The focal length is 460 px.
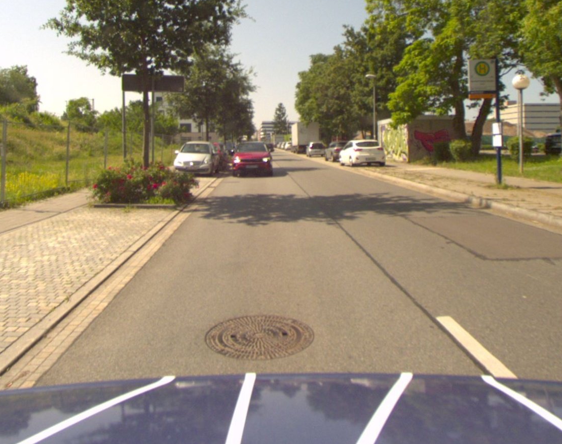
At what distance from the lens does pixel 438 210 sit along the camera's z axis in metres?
10.5

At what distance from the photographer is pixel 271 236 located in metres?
8.20

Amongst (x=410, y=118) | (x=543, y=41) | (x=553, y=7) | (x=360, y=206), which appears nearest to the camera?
(x=360, y=206)

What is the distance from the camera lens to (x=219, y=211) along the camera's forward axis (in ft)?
36.4

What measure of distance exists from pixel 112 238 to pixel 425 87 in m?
19.6

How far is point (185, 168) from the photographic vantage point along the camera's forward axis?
20.2m

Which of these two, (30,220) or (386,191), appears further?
(386,191)

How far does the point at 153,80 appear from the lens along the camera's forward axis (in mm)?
11781

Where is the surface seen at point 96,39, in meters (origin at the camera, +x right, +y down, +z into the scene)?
(-4.22, -4.11, 9.68)

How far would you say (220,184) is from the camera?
60.3 ft

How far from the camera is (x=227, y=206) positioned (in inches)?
473

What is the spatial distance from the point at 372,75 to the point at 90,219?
31880mm

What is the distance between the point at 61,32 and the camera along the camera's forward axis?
10.5 m

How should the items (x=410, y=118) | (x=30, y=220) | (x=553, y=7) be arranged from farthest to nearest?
1. (x=410, y=118)
2. (x=553, y=7)
3. (x=30, y=220)

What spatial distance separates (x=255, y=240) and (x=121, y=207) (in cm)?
452

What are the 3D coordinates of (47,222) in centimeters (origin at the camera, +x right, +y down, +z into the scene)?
(-483, 0, 930)

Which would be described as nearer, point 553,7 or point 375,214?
point 375,214

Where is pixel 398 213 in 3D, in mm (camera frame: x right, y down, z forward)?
(2489, -246, 10295)

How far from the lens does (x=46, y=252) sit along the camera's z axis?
6940mm

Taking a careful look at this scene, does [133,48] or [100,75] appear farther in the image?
[100,75]

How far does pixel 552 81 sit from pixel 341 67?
2787cm

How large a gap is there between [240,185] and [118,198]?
7329 millimetres

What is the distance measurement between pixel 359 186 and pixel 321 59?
129ft
